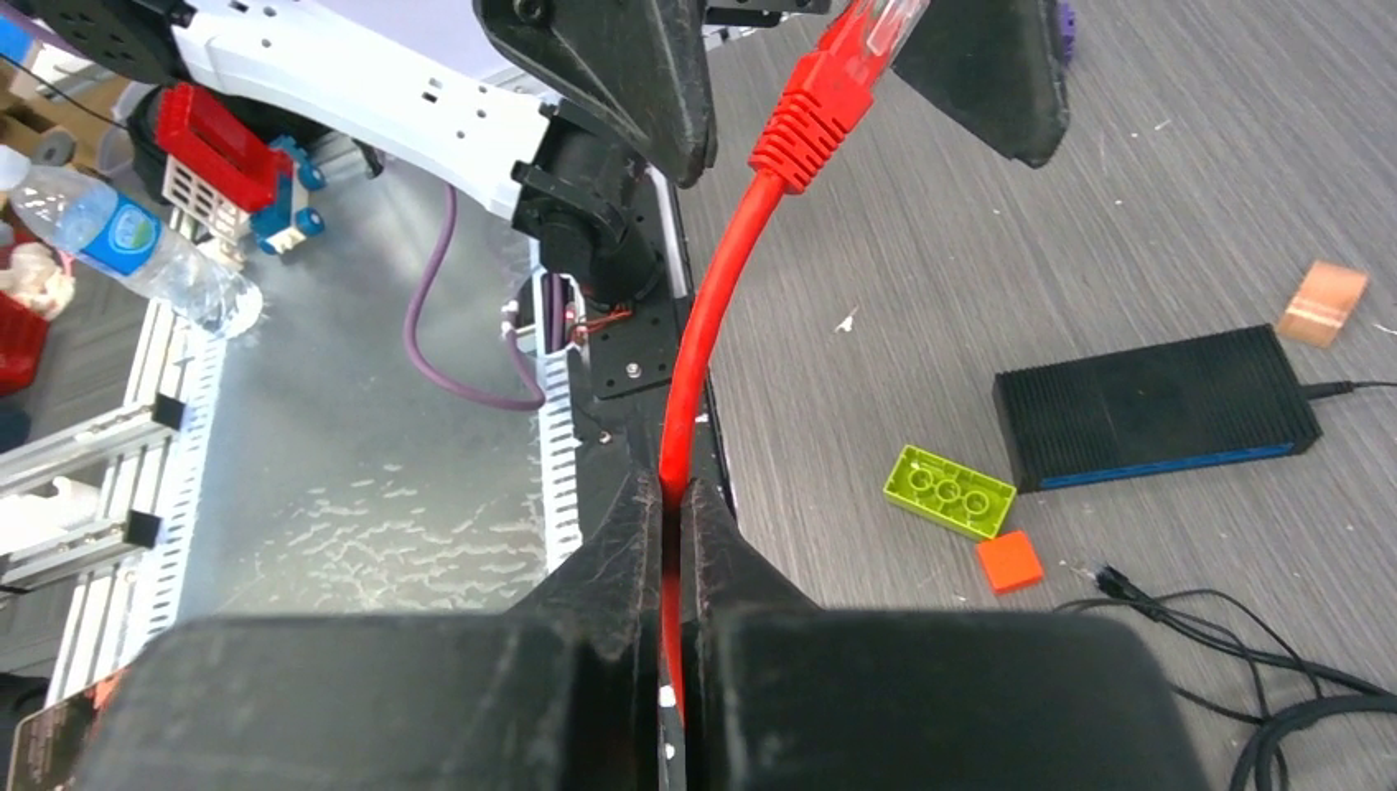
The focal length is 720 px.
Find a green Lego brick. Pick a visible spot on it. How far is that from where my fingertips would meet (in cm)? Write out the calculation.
Where the fingertips would meet: pixel (675, 491), depth ≈ 14.9 cm
Green Lego brick: pixel (948, 491), depth ≈ 40.8 cm
Ahead = object depth - fingertip depth = 40.8 - 14.9 = 25.9 cm
Right of the fingertips ≈ 15.1 cm
Down from the fingertips ≈ 3.2 cm
Straight-line distance = sqrt(ahead^2 + right^2 + down^2) = sqrt(25.9^2 + 15.1^2 + 3.2^2) = 30.2 cm
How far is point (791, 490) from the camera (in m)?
0.450
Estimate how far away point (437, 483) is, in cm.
54.0
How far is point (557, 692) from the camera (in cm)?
3.6
